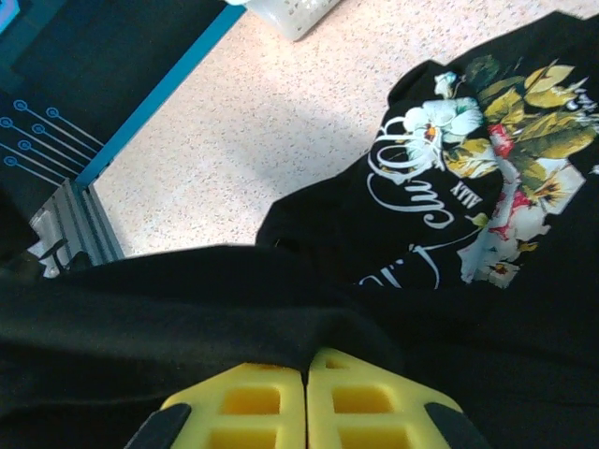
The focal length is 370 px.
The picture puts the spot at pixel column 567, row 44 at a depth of 25.3 centimeters.
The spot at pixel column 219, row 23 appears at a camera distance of 65.2 centimeters.
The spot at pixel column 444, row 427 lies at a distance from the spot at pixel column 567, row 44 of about 30.2 centimeters.
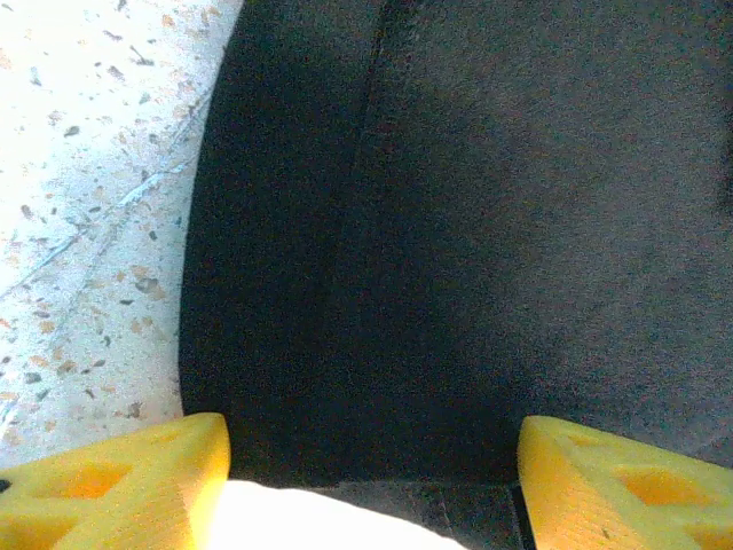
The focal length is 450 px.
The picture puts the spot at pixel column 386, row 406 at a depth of 10.4 centimeters.
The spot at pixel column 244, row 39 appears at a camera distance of 8.9 centimeters.
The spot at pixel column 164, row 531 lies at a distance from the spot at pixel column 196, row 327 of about 3.8 centimeters.
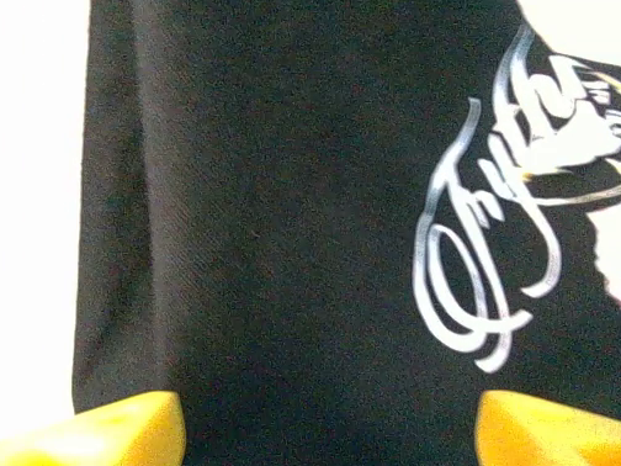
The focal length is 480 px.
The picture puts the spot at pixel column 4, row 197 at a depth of 23.7 centimeters.
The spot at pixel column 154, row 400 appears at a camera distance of 8.6 centimeters.
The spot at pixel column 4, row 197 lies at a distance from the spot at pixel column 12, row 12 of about 12.5 centimeters.
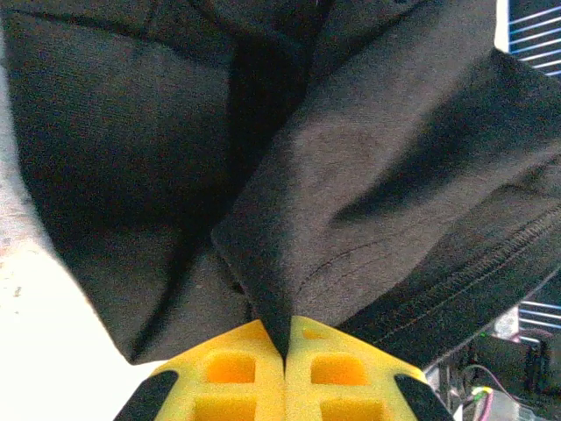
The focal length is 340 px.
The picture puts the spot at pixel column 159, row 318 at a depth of 13.7 centimeters.
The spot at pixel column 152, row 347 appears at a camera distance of 13.5 centimeters.
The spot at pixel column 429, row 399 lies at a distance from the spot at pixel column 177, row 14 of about 15.2 centimeters.
